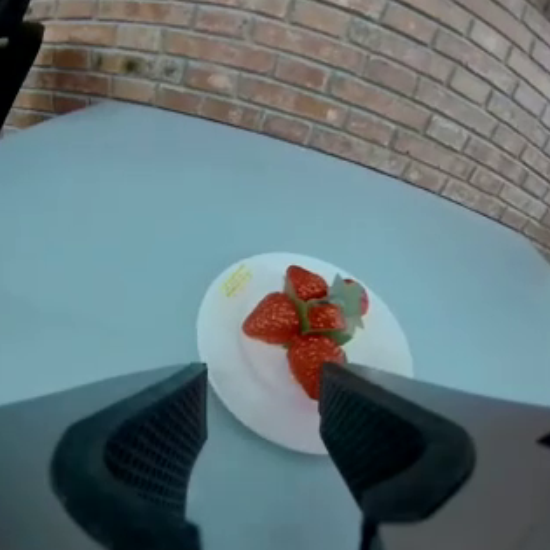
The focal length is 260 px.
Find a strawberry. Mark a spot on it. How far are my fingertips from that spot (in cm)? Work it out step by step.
Where the fingertips would meet: at (287, 363), depth ≈ 11.0 cm
Strawberry: at (308, 355), depth ≈ 13.6 cm
Ahead = object depth − fingertip depth = 13.6 − 11.0 = 2.6 cm
Right of the fingertips ≈ 1.3 cm
Down from the fingertips ≈ 0.8 cm
Total distance = √(ahead² + right² + down²) = √(2.6² + 1.3² + 0.8²) = 3.0 cm
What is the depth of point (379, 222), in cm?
36.7
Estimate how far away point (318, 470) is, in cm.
11.2
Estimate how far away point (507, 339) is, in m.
0.235
